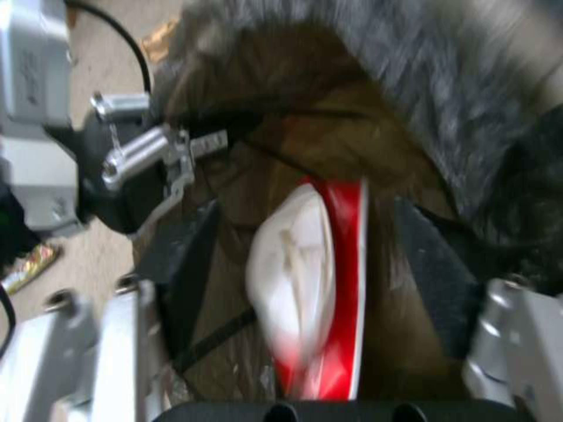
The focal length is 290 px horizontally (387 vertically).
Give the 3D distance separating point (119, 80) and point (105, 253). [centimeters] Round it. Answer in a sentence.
Measured point to point, point (119, 80) and point (105, 253) are 60 cm apart.
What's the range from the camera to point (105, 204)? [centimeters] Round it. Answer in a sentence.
In camera coordinates, point (105, 204) has a depth of 20 cm.
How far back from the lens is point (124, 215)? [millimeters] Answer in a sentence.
The camera sees point (124, 215) at a depth of 209 mm.
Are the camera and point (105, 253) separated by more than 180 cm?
no
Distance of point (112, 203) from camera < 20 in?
yes
